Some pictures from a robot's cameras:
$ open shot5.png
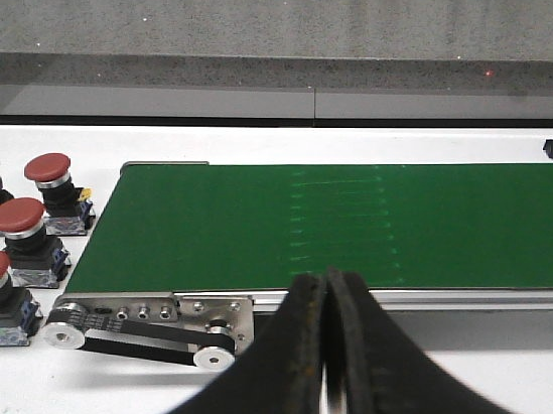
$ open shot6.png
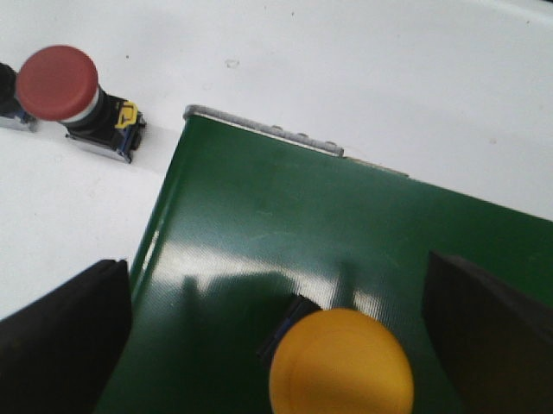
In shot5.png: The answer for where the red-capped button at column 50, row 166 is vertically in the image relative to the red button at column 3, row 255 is up.
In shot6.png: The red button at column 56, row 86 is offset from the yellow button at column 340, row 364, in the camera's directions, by 4.7 in to the left, 3.7 in up and 3.6 in forward.
